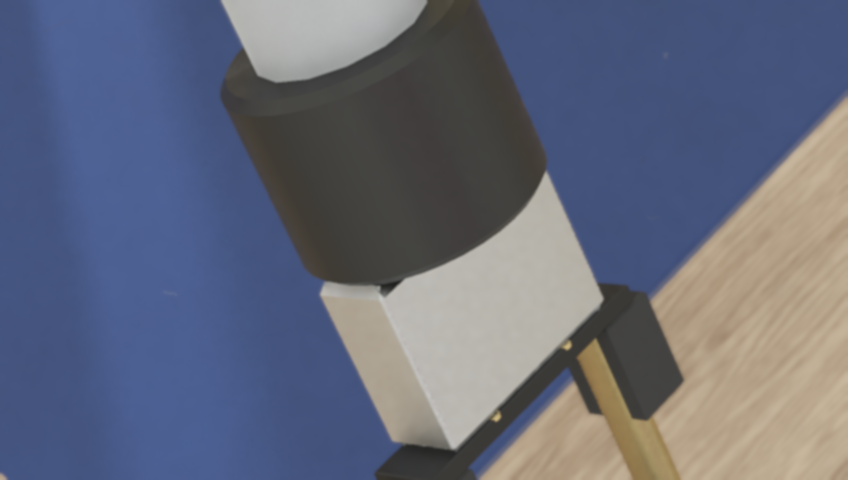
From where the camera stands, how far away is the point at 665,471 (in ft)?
2.877

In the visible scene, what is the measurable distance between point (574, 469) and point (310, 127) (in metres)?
1.008

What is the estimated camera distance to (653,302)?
1.770m

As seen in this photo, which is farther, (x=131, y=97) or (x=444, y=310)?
(x=131, y=97)

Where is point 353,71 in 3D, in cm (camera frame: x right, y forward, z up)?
(-1.8, 76.1, 4.4)

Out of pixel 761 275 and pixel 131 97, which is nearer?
pixel 131 97

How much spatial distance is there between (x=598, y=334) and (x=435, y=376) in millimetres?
67

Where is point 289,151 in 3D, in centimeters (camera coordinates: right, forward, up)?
(-3.6, 77.0, 2.3)

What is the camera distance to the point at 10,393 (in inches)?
42.12

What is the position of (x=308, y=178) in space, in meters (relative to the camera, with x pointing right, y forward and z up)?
(-0.031, 0.773, 0.016)

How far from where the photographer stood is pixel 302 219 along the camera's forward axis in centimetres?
78.5

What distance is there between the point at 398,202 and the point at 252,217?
31.8 centimetres

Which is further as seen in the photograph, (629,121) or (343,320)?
(629,121)

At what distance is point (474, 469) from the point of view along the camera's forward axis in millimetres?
1064

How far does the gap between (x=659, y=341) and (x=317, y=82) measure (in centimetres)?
15.8

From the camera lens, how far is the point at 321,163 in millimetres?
768

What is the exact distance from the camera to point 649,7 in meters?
1.099

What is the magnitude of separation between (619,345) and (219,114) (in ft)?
0.931

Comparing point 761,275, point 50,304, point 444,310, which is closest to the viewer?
point 444,310

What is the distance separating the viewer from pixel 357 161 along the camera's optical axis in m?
0.765

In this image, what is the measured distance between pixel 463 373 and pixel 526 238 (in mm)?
44

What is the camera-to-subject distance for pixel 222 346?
3.521 feet

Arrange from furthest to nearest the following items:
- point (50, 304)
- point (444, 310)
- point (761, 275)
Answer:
point (761, 275) > point (50, 304) > point (444, 310)
